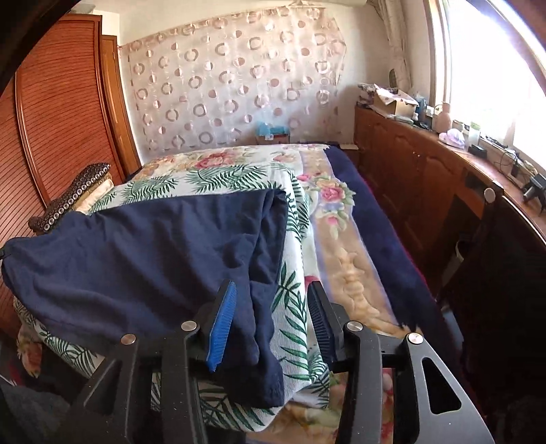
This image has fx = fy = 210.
Q: 100 centimeters — is the spot located at column 239, row 174 closer than that to the camera?
A: yep
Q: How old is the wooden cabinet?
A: The photo doesn't show how old the cabinet is.
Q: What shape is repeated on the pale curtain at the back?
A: Circles
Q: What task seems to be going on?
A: A dark blue cloth seems to be being spread out or folded on a bed.
